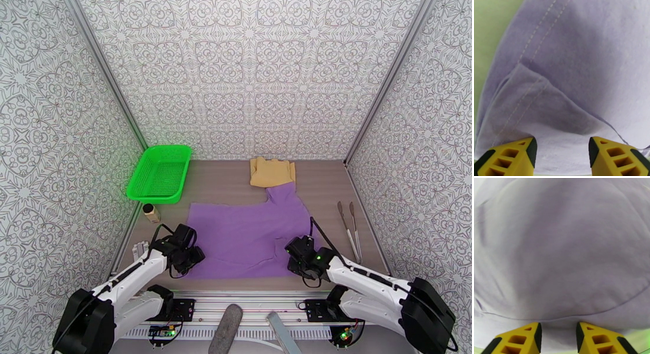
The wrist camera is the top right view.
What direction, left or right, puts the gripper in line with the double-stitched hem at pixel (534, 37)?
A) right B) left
B) left
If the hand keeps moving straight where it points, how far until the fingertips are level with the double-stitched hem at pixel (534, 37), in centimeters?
1.0cm
